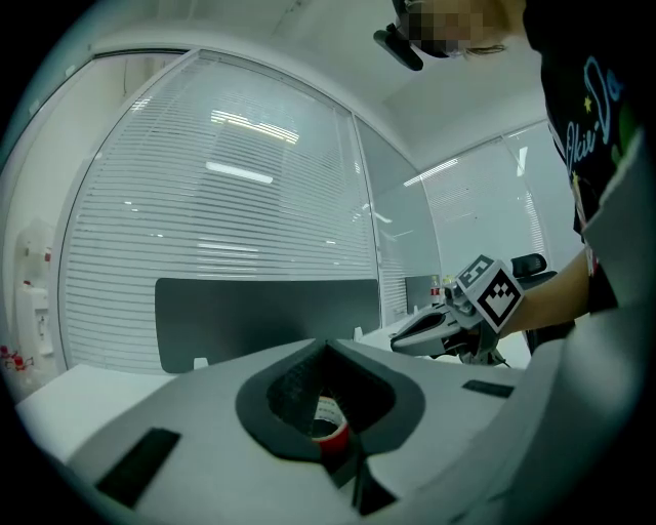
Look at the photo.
The depth at the point at 256,264 is 45.5 centimeters.
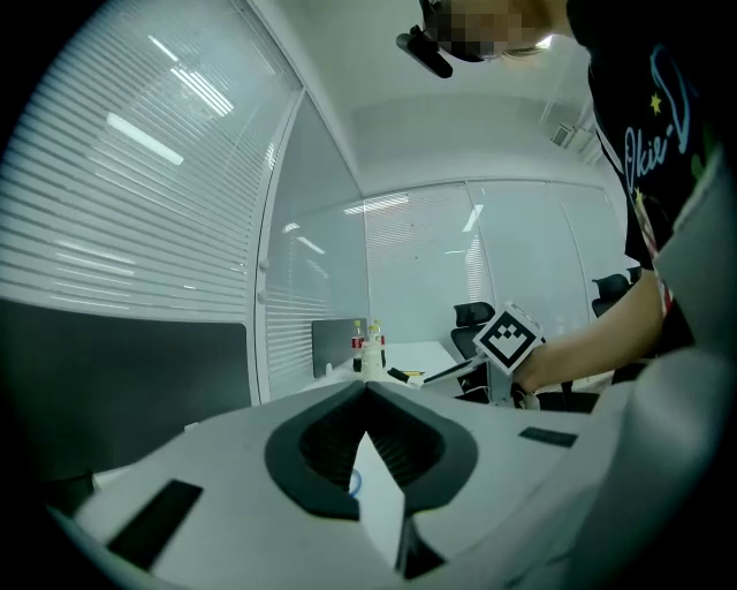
The depth at the point at 426,319 is 149.3 centimeters.
